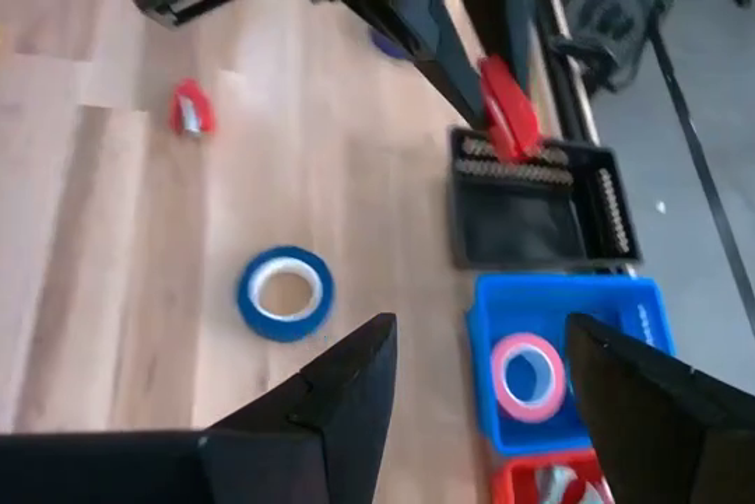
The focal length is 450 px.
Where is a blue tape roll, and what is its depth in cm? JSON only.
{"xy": [283, 259], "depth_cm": 30.4}
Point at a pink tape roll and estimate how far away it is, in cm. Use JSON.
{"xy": [525, 345], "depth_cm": 33.0}
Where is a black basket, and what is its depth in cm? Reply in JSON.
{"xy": [540, 209], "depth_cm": 41.4}
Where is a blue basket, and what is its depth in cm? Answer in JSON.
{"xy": [525, 303], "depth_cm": 35.1}
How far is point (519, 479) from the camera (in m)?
0.316
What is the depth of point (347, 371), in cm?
7.4
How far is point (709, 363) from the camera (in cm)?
147.4
